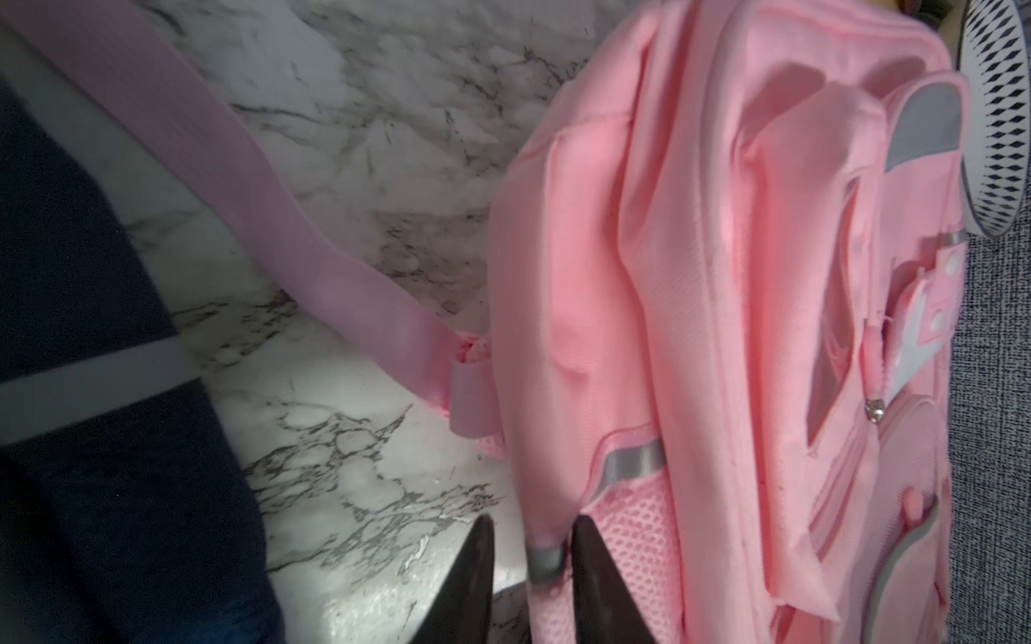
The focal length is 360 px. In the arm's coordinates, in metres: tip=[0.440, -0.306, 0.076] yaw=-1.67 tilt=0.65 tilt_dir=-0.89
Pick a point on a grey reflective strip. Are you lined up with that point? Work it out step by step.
Grey reflective strip: pixel (105, 385)
Spot straight below the gripper: (520, 526)
Offset right in the image ~ -0.084 m
Offset up in the image ~ 0.040 m
Image right, in the arm's axes = (cos(yaw), sin(yaw)) = (cos(-1.67), sin(-1.67)) = (-0.099, -0.995)
Image up, in the arm's axes = (-sin(yaw), cos(yaw)) = (0.995, -0.099)
Move = offset right * image right + offset up * image up = -0.084 * (-0.099, -0.995) + 0.040 * (0.995, -0.099) = (0.048, 0.080) m
Target = tip + move = (0.440, -0.306) + (0.048, 0.080) = (0.488, -0.226) m
Distance to move = sqrt(0.048**2 + 0.080**2) = 0.093 m
Lined up (within 0.02 m)? 0.093 >= 0.02, so no
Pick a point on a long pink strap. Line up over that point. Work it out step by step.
Long pink strap: pixel (94, 36)
Spot straight below the gripper: (520, 526)
Offset right in the image ~ -0.098 m
Offset up in the image ~ 0.123 m
Image right, in the arm's axes = (cos(yaw), sin(yaw)) = (cos(-1.67), sin(-1.67)) = (-0.099, -0.995)
Image up, in the arm's axes = (-sin(yaw), cos(yaw)) = (0.995, -0.099)
Move = offset right * image right + offset up * image up = -0.098 * (-0.099, -0.995) + 0.123 * (0.995, -0.099) = (0.132, 0.085) m
Target = tip + move = (0.440, -0.306) + (0.132, 0.085) = (0.572, -0.221) m
Distance to move = sqrt(0.132**2 + 0.085**2) = 0.157 m
Lined up to begin with (within 0.02 m)? 0.157 >= 0.02, so no
